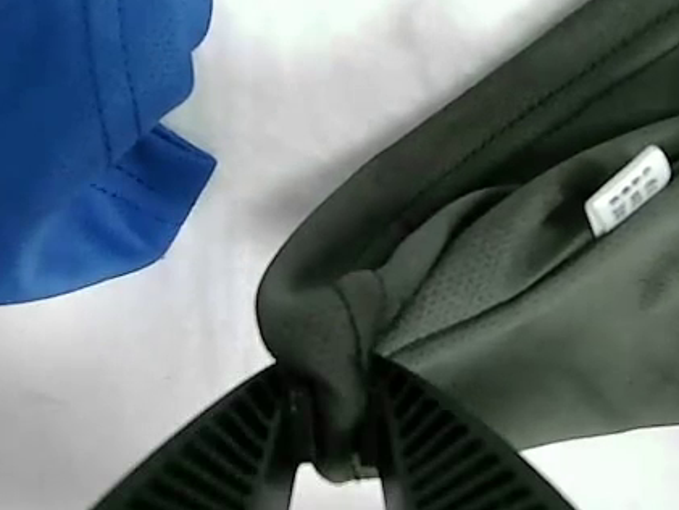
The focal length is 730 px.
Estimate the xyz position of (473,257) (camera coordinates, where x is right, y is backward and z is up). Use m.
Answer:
(0.028, -0.153, -0.001)

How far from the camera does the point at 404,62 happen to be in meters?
0.15

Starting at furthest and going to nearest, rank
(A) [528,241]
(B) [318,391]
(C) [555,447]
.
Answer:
(C) [555,447]
(A) [528,241]
(B) [318,391]

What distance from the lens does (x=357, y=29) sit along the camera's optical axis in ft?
0.49

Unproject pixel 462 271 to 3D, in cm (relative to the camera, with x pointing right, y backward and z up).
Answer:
(2.6, -15.4, -0.4)

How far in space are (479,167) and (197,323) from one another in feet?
0.26

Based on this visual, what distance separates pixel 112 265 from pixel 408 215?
0.218ft

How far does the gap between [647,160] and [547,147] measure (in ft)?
0.07

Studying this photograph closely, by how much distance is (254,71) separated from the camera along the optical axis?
15.5cm

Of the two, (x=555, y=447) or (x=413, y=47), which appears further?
(x=555, y=447)

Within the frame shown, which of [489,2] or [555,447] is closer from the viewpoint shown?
[489,2]

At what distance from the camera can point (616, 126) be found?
151 millimetres

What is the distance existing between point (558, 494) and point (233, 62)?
0.353ft

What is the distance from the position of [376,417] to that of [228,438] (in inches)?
1.05

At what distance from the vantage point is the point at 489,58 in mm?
152

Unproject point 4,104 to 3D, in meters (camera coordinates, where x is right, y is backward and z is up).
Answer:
(-0.060, -0.136, 0.027)

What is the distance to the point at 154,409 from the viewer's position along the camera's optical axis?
0.639 feet

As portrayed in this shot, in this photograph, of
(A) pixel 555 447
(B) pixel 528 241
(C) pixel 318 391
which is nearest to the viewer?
(C) pixel 318 391

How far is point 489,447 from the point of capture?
0.332 ft

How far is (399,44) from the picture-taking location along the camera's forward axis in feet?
0.50

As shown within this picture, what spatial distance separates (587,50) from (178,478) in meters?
0.11

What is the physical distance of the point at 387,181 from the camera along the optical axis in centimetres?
15.5
